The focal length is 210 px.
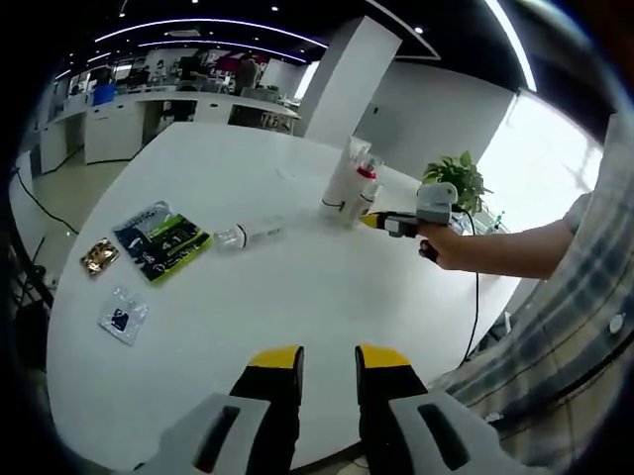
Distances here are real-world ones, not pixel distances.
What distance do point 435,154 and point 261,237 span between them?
2.757m

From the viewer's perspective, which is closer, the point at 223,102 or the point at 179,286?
the point at 179,286

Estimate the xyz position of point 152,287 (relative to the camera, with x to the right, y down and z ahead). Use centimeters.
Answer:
(-20.9, 4.5, 18.4)

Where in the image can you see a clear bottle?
[249,234]

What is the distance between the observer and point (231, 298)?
230 millimetres

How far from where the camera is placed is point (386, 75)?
2.572m

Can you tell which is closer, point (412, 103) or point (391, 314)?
point (391, 314)

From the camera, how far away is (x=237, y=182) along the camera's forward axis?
0.425m

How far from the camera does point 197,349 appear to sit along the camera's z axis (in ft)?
0.547

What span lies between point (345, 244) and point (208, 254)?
25.2 cm

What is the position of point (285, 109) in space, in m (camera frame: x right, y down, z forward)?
(-0.522, -1.829, 2.229)

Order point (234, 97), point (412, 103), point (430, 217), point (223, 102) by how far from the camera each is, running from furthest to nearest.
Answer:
1. point (412, 103)
2. point (234, 97)
3. point (223, 102)
4. point (430, 217)

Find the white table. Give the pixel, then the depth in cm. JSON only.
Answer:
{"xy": [296, 296], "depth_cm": 27.4}

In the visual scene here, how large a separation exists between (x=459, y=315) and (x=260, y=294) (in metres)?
0.421

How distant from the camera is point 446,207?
31.1 cm

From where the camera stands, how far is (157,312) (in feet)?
0.553

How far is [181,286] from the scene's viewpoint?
0.680 feet

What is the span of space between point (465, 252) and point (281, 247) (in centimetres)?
30.1

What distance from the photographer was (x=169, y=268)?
0.700ft
